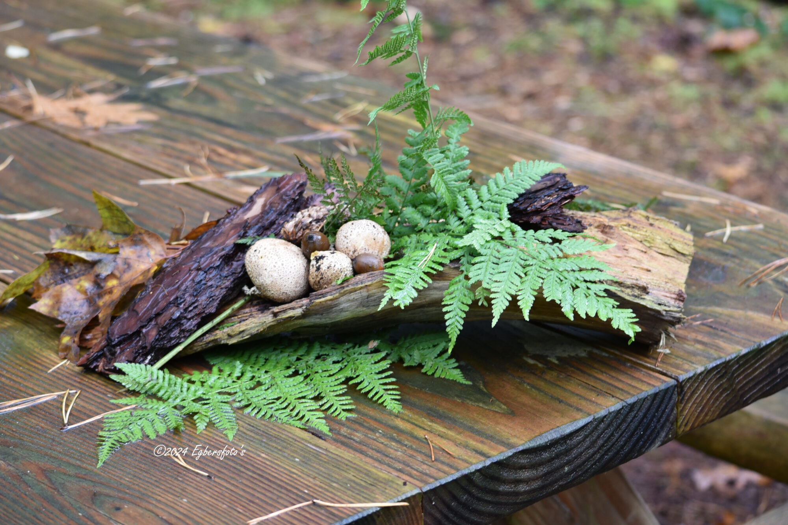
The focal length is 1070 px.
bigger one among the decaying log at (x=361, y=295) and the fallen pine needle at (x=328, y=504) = decaying log
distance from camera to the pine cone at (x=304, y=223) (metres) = 0.778
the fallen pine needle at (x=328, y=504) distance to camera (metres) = 0.638
